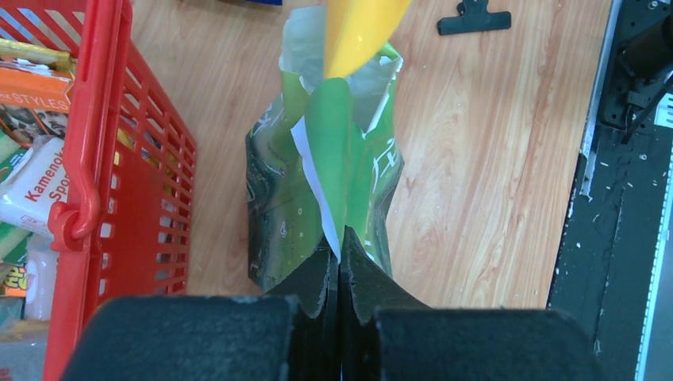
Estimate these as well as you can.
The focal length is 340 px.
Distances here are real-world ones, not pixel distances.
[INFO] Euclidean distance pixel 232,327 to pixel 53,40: 31.2 cm
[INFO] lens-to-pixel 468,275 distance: 41.5 cm
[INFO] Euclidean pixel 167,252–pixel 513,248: 39.0 cm
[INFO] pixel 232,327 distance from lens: 3.2 cm
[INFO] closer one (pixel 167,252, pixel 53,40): Pixel 53,40
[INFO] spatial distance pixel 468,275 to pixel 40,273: 42.4 cm
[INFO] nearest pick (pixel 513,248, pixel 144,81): Pixel 144,81
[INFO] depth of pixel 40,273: 27.6 cm
